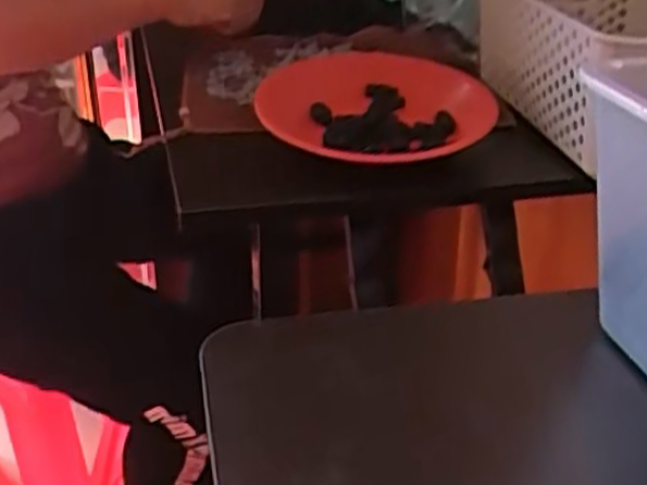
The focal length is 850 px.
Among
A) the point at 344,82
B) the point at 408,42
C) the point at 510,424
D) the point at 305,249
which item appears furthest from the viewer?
the point at 408,42

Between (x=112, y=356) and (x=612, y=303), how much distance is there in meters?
0.643

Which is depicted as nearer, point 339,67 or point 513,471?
point 513,471

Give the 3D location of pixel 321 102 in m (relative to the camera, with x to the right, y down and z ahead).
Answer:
(-0.002, -0.124, 0.758)

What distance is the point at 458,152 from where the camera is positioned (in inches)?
26.04

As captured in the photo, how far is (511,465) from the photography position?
0.401 m

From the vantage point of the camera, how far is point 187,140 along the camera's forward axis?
753 millimetres

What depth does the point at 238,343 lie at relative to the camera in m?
0.456

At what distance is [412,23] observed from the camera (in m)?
1.010

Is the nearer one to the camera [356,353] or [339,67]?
[356,353]

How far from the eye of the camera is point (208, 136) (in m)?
0.758

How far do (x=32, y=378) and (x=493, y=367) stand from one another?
649 mm

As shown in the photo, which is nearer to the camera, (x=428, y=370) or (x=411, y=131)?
(x=428, y=370)

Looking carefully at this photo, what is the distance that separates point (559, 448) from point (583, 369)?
2.63 inches

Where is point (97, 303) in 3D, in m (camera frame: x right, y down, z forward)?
(-0.250, 0.068, 0.952)

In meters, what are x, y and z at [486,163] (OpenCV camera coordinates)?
(0.125, -0.061, 0.654)

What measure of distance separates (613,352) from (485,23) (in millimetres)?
482

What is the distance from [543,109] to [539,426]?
1.232ft

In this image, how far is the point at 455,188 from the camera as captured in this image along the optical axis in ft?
2.155

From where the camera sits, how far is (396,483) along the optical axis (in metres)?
0.379

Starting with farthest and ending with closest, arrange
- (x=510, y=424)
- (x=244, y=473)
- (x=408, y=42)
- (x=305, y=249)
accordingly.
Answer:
(x=408, y=42) → (x=305, y=249) → (x=510, y=424) → (x=244, y=473)

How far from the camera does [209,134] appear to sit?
75.7 cm

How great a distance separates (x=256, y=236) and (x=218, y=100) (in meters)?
0.256
